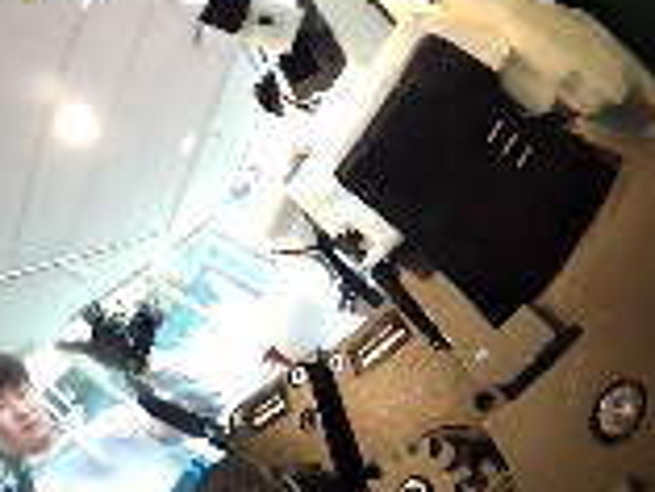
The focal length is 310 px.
deeper object, the spot at column 185, row 56 vs the spot at column 43, row 106 = The spot at column 185, row 56
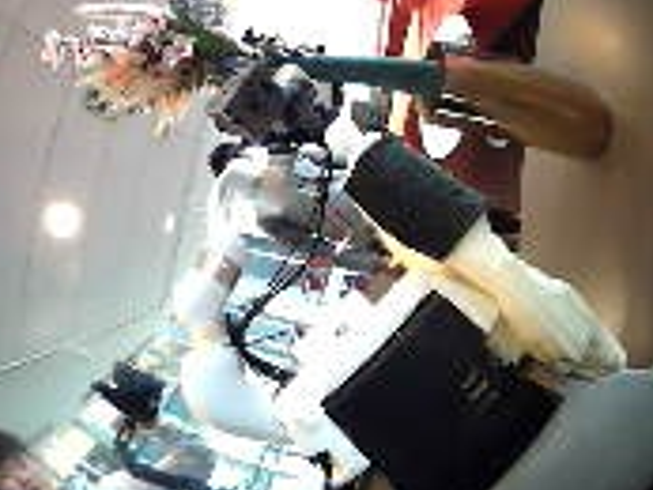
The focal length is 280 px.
deeper object, the spot at column 122, row 307 vs the spot at column 58, row 314 = The spot at column 122, row 307
